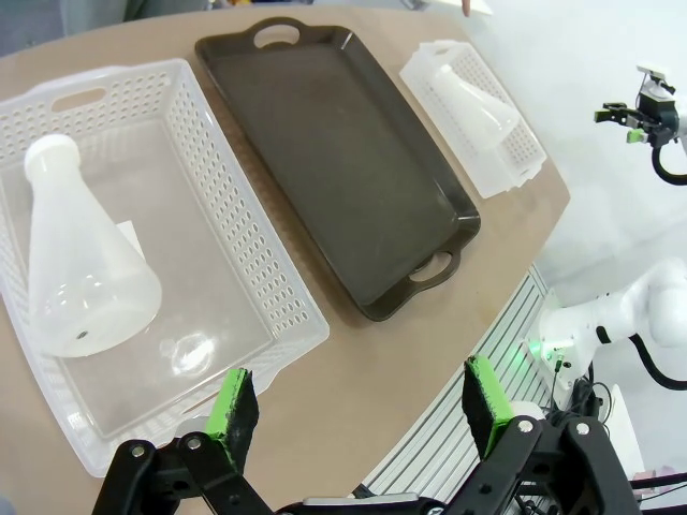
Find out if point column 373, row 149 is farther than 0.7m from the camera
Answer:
no
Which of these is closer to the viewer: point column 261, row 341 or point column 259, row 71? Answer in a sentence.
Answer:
It's point column 261, row 341.
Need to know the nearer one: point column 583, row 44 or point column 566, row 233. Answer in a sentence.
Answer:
Point column 583, row 44 is closer.
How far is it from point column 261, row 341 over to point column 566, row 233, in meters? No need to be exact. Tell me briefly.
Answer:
About 1.53m apart.
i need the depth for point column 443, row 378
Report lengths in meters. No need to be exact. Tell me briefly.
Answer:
Depth: 0.46m.
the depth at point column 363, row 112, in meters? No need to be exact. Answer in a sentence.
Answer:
I'd say 0.53m.
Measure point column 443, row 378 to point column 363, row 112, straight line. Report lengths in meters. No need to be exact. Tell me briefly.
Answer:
Around 0.38m.
